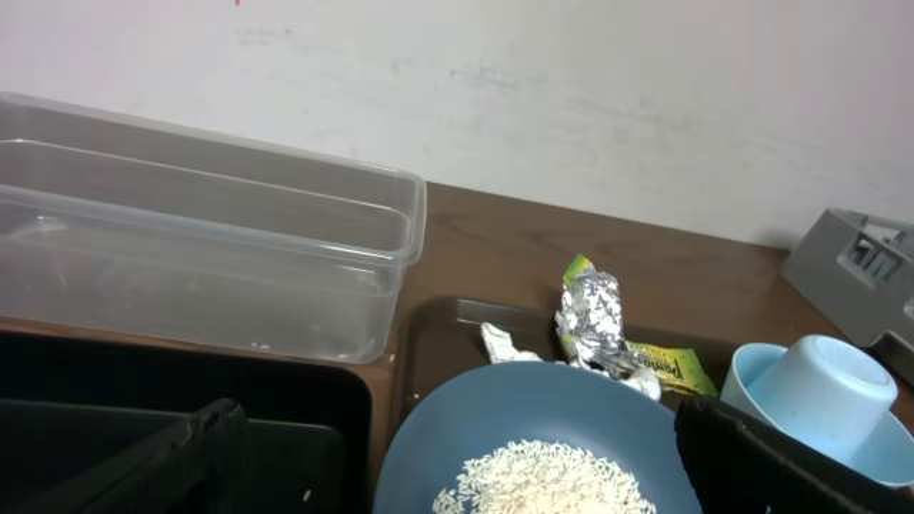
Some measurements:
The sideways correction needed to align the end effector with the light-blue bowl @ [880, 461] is 27.8 centimeters to the right.
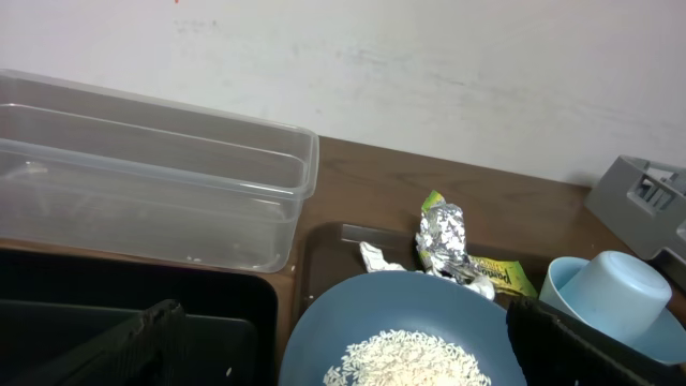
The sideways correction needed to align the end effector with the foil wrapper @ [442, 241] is 10.0 centimeters to the right.
